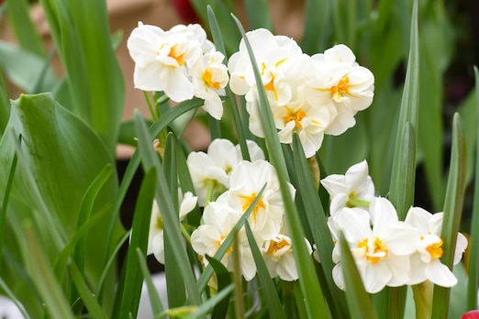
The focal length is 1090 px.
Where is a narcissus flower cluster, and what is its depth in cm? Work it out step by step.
Location: (385, 236)
Edges: (321, 181), (451, 286)
Apparent size = sqrt((451 - 321)^2 + (286 - 181)^2) = 167 px
Real size ≈ 8.8 cm
Depth = focal length * real size / apparent size = 1090 * 8.8 / 167 = 57.4 cm
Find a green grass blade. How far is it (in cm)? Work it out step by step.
Location: (476, 203)
Edges: (473, 309), (478, 71)
Apparent size = sqrt((478 - 473)^2 + (309 - 71)^2) = 238 px
Real size ≈ 14.6 cm
Depth = focal length * real size / apparent size = 1090 * 14.6 / 238 = 66.9 cm
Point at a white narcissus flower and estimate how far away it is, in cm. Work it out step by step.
Location: (374, 245)
Edges: (359, 210), (394, 285)
Apparent size = sqrt((394 - 359)^2 + (285 - 210)^2) = 83 px
Real size ≈ 4.3 cm
Depth = focal length * real size / apparent size = 1090 * 4.3 / 83 = 56.5 cm
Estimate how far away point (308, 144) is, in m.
0.613
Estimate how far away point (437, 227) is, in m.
0.592
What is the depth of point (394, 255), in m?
0.570
